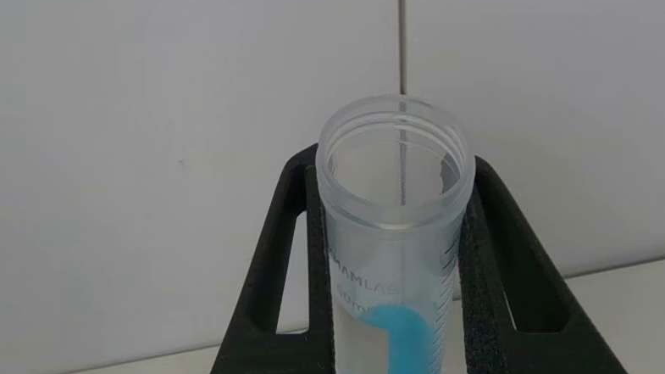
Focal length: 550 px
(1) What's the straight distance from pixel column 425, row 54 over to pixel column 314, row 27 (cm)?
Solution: 6 cm.
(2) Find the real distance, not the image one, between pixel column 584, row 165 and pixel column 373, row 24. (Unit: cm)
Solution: 20 cm.
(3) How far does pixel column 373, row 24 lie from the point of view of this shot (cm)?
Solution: 29 cm.
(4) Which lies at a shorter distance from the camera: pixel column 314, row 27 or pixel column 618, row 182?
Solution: Pixel column 314, row 27.
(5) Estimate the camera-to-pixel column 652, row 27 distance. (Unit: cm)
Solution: 31 cm.
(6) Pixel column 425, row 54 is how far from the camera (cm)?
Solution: 30 cm.
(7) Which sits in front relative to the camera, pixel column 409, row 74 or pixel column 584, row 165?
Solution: Pixel column 409, row 74.
